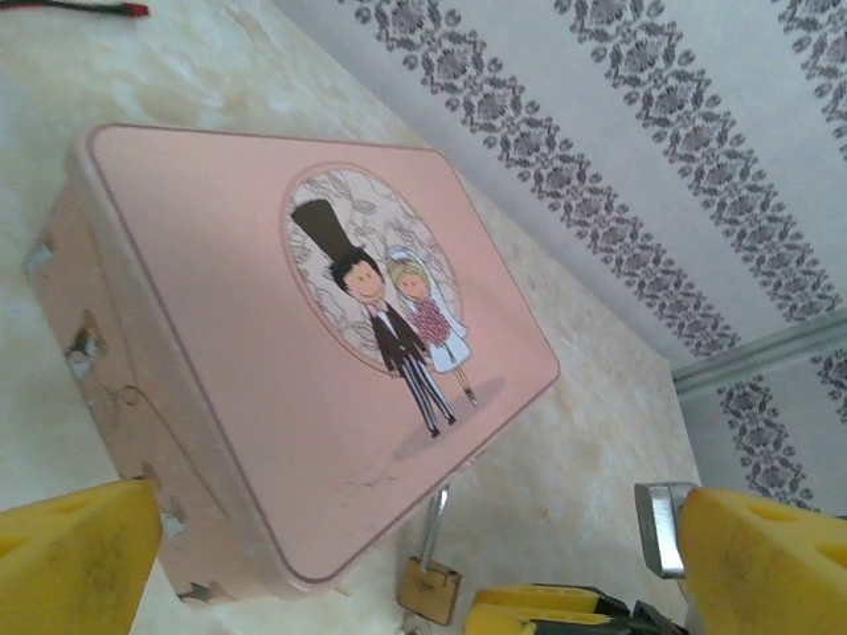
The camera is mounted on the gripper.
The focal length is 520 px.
If the pink tin at <298, 334> stays put, which way does the padlock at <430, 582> go to reach it, right or left?
(A) left
(B) right
=> (A) left
To be placed on the padlock, does the pink tin at <298, 334> have to go down or up in the frame?
(A) up
(B) down
=> (B) down
